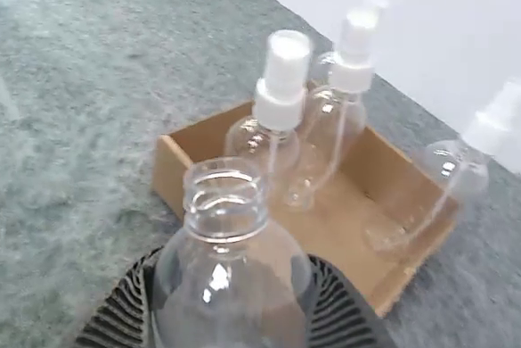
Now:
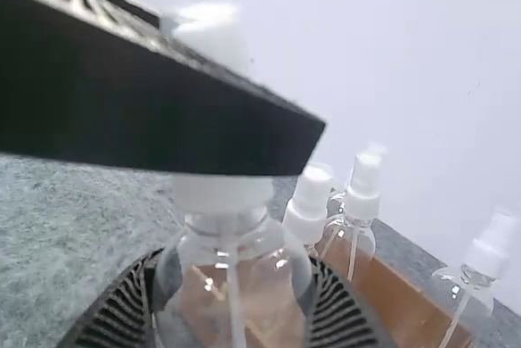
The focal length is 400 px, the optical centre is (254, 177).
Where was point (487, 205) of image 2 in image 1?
[500, 59]
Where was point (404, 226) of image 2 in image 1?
[406, 83]
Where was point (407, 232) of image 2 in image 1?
[409, 90]
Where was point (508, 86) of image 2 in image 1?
out of view
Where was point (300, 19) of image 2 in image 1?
out of view
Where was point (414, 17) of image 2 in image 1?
out of view
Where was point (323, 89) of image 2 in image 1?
out of view
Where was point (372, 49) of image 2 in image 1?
out of view
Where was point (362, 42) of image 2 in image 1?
out of view
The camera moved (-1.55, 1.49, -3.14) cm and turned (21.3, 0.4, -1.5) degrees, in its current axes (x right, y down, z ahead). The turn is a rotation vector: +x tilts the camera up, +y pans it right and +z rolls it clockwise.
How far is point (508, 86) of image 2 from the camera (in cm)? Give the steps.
Match in image 1: out of view, so can't triangulate
Estimated depth ~ 46.0 cm
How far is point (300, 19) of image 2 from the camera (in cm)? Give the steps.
Match in image 1: out of view, so can't triangulate
Estimated depth ~ 60.2 cm
